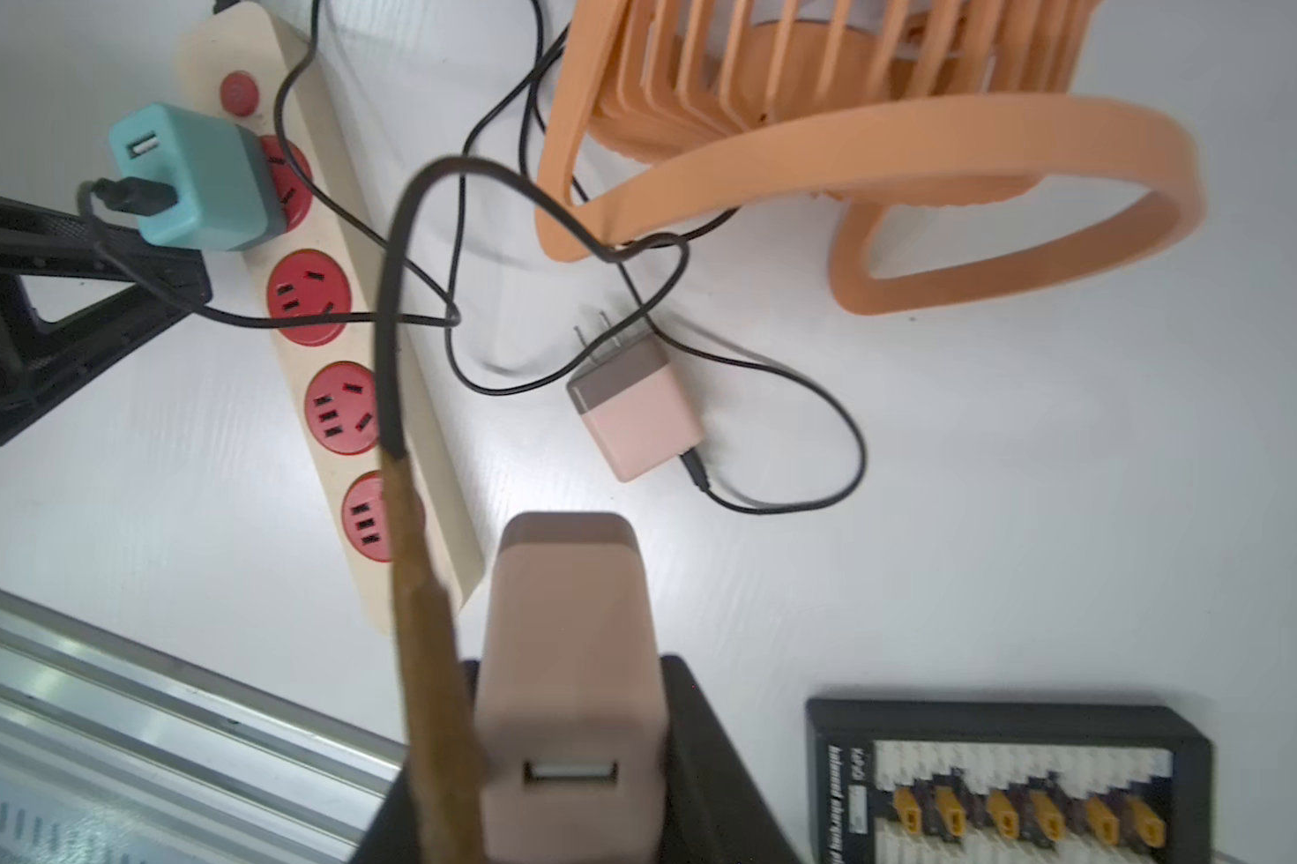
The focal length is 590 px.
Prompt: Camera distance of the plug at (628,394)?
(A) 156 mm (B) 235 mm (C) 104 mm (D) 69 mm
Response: (B) 235 mm

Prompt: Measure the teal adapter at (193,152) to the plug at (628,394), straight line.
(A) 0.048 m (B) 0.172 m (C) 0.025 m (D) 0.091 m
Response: (B) 0.172 m

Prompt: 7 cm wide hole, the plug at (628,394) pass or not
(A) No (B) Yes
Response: (B) Yes

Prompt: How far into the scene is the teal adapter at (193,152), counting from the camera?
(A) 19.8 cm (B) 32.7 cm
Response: (A) 19.8 cm

